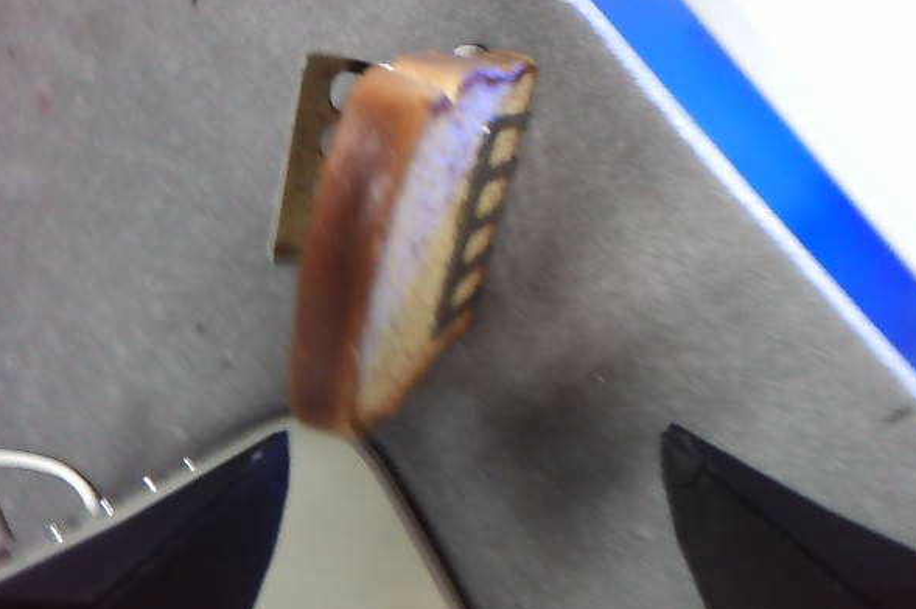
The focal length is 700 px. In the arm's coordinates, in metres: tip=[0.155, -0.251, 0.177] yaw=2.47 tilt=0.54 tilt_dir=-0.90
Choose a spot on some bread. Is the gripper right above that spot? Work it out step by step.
Bread: at (419, 167)
Going straight down, the gripper lands at: (707, 293)
Offset right in the picture ≈ -0.043 m
Offset up in the picture ≈ 0.051 m
Picture right, in the arm's axes = (cos(yaw), sin(yaw)) = (cos(2.47), sin(2.47)) = (-0.783, 0.622)
Picture up, in the arm's axes = (-sin(yaw), cos(yaw)) = (-0.622, -0.783)
Move = offset right × picture right + offset up × picture up = -0.043 × (-0.783, 0.622) + 0.051 × (-0.622, -0.783) = (0.002, -0.067) m
Target = tip + move = (0.155, -0.251) + (0.002, -0.067) = (0.157, -0.318) m
Length of the move = √(0.002² + (-0.067)²) = 0.067 m
Lined up (within 0.02 m)? 0.067 ≥ 0.02, so no
